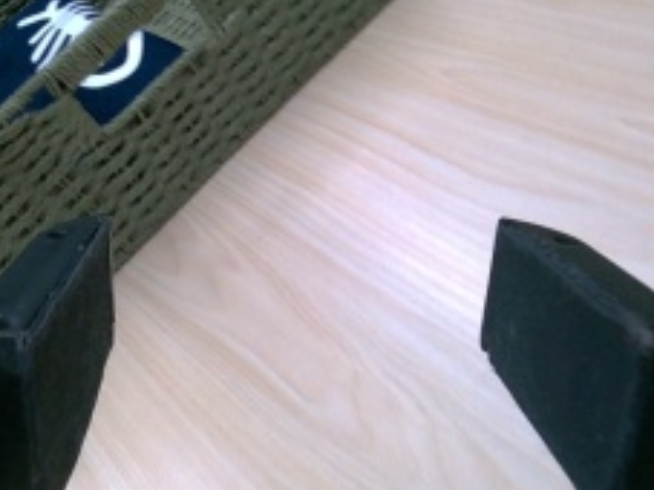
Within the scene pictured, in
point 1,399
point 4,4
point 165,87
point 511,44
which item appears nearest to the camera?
point 1,399

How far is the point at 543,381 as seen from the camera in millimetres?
91

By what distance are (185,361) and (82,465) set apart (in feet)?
0.230

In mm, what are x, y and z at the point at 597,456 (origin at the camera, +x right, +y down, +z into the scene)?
(31, 25, 80)

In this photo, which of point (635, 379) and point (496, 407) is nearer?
point (635, 379)

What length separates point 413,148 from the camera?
0.340 m

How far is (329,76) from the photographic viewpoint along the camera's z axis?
39.3 cm

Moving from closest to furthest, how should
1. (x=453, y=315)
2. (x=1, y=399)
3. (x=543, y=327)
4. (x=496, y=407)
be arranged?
1. (x=1, y=399)
2. (x=543, y=327)
3. (x=496, y=407)
4. (x=453, y=315)

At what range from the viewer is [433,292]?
291mm

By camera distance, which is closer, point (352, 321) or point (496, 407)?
point (496, 407)

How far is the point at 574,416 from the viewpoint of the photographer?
0.084 metres

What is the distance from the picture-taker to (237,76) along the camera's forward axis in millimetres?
355

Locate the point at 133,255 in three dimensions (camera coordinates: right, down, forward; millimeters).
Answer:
(-114, 6, 360)

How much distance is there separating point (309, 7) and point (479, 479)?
0.268 m

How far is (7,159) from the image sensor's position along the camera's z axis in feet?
0.926

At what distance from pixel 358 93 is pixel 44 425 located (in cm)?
33.1

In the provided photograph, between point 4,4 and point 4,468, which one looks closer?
point 4,468

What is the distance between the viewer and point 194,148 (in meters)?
0.358

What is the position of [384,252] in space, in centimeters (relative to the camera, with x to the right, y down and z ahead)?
(2.7, 0.3, 31.0)

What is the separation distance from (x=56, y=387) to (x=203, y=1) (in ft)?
0.947

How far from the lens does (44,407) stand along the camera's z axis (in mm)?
68

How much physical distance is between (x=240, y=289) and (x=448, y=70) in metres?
0.171

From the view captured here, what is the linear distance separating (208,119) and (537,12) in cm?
19.5
